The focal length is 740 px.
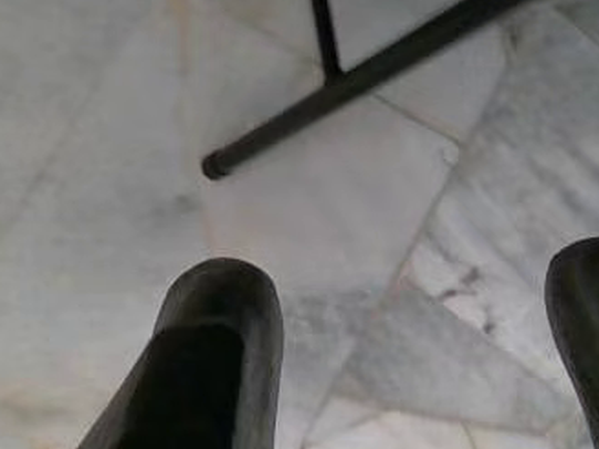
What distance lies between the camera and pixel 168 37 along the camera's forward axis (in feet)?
2.23

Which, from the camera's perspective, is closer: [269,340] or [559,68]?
[269,340]

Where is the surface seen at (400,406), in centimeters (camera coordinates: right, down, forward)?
(9.1, 16.3, 64.5)

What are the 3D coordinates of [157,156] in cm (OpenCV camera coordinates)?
(-12.4, -5.9, 66.4)

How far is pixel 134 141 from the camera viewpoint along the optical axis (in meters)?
0.67

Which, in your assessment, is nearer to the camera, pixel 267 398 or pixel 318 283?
pixel 267 398

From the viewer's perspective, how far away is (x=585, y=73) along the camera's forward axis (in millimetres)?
690

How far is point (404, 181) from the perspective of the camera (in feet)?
2.20

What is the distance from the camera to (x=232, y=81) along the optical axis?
0.68 meters

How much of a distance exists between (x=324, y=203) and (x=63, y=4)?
292 millimetres

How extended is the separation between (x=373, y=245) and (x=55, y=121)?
0.30 m

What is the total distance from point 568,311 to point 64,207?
2.008 ft

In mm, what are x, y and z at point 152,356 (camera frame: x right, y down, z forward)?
(-16, 14, 80)

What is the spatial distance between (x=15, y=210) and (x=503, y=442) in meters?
0.48

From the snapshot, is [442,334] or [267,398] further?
[442,334]

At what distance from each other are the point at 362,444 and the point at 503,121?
1.061ft

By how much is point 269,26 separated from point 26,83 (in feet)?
0.72

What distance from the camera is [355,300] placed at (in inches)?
25.82

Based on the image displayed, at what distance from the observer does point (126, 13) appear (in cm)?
68.2

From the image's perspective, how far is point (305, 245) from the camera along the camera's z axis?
0.66 metres

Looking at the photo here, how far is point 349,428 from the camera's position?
64.1cm
